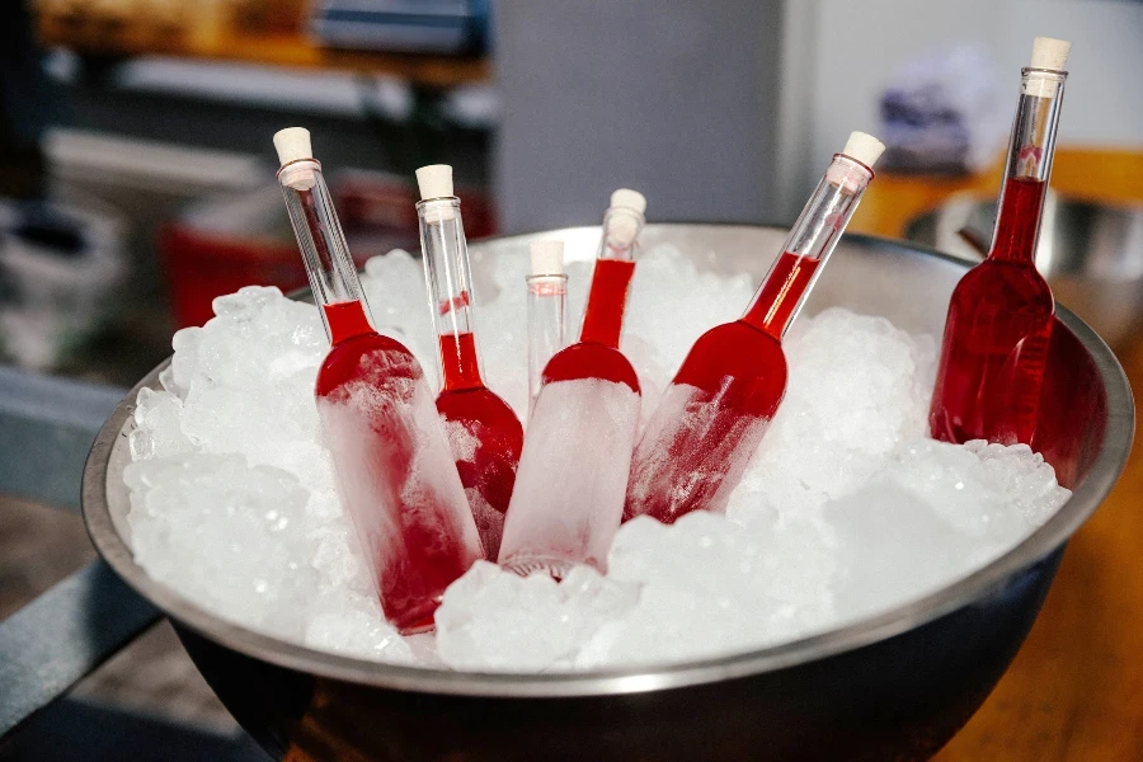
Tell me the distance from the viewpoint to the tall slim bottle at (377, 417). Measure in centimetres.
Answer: 86.8
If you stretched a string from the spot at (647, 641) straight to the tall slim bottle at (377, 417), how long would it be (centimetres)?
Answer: 20.9
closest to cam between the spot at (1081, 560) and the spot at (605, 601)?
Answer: spot at (605, 601)
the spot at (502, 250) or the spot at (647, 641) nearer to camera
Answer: spot at (647, 641)
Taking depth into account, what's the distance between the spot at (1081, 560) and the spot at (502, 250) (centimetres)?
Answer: 43.2
